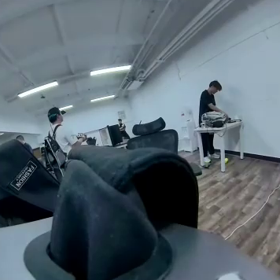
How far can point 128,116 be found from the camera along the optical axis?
5.99 m

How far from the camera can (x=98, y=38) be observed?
2.61 metres

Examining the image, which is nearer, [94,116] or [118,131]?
[118,131]

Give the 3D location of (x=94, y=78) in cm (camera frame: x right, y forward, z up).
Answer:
(-177.3, 440.1, 262.4)

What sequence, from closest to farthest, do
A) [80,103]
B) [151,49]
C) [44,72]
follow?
[44,72] < [151,49] < [80,103]

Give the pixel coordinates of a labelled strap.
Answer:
(17, 175)

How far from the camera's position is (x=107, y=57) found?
3.62 m

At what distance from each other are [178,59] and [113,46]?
6.517 feet

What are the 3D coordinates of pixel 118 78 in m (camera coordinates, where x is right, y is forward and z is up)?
(-0.883, 5.220, 2.863)

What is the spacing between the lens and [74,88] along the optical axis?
177.91 inches

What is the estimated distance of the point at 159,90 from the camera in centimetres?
459.5

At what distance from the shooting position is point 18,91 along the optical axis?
2.71m

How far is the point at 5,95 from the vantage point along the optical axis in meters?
2.40

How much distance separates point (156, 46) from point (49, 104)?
16.895ft

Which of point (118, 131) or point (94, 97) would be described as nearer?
point (118, 131)

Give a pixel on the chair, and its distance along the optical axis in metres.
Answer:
(159,134), 1.284 metres

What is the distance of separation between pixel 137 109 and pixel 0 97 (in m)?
6.01

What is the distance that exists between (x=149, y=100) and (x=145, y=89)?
612mm

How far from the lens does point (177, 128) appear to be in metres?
4.17
